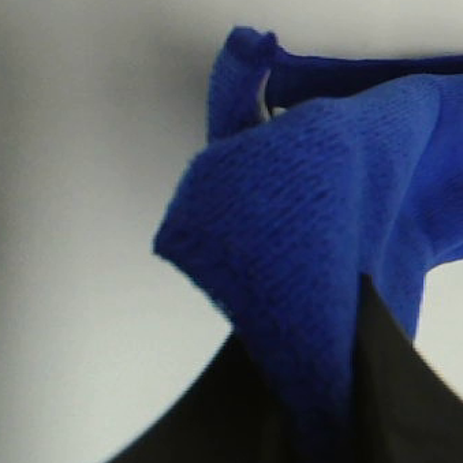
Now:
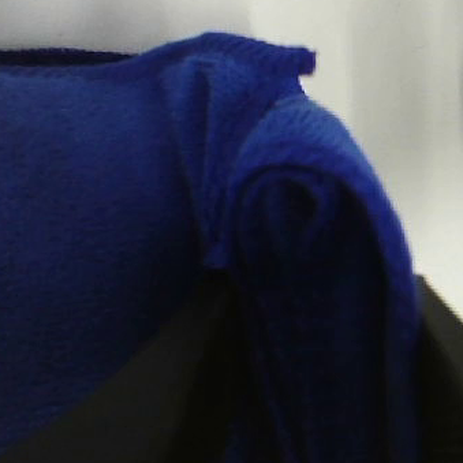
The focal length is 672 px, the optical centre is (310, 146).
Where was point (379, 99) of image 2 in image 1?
out of view
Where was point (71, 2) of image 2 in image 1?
out of view
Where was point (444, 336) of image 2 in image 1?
on the gripper
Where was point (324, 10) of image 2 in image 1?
out of view
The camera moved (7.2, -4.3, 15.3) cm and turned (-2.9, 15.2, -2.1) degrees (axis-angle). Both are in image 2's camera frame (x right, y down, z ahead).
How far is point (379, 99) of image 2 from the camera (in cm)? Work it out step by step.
In image 1: out of view, so can't triangulate
Estimated depth ≈ 27.6 cm
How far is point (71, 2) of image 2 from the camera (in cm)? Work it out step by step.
In image 1: out of view, so can't triangulate
Estimated depth ≈ 19.4 cm
